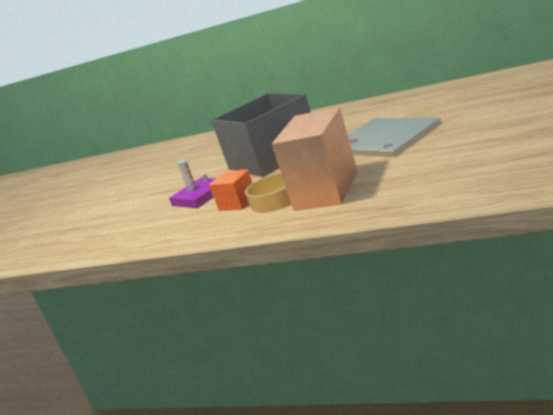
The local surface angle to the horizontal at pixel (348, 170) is 90°.
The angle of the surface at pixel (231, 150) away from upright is 0°.
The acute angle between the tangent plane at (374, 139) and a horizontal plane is 0°.
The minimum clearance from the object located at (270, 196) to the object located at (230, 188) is 0.5cm.
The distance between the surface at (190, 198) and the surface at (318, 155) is 24.4cm.
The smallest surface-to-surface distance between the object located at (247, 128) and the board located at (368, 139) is 4.0cm.
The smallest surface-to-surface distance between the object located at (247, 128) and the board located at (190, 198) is 4.2cm.
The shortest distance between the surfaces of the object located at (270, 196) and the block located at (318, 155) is 0.5cm.
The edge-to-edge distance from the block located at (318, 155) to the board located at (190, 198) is 14.1cm.
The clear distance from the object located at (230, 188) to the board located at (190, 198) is 3.8cm.
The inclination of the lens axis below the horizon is 22°.
